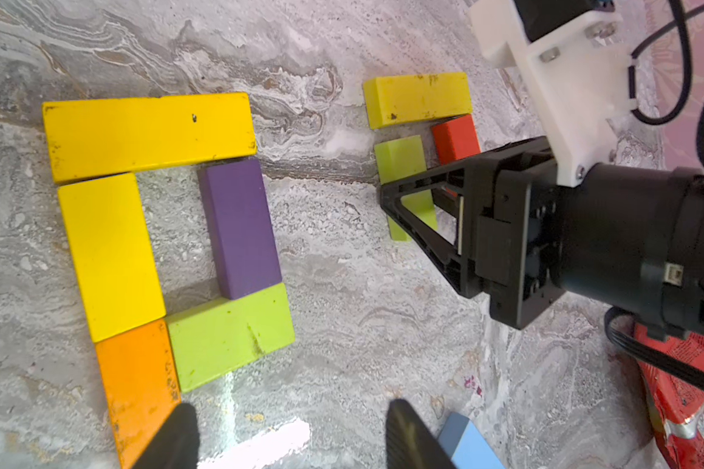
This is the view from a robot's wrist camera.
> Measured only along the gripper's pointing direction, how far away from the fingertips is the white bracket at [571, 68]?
0.120m.
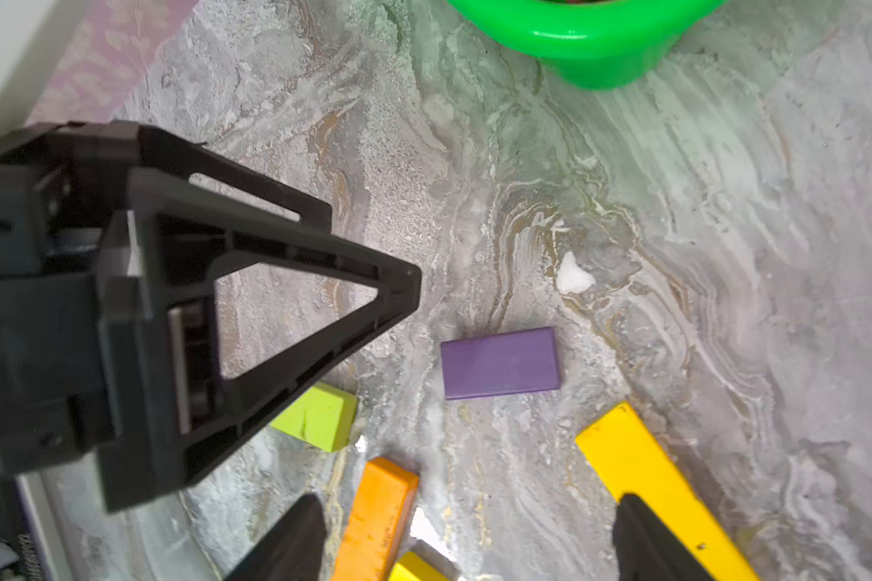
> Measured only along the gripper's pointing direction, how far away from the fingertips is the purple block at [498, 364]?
0.113m.
